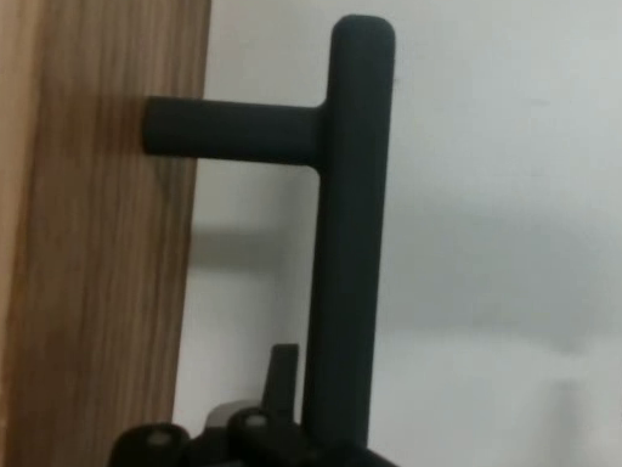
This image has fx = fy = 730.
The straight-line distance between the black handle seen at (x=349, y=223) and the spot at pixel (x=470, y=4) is 0.130 meters.
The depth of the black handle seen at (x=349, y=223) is 0.143 meters.
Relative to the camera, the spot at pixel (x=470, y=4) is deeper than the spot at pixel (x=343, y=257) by 0.098 meters.
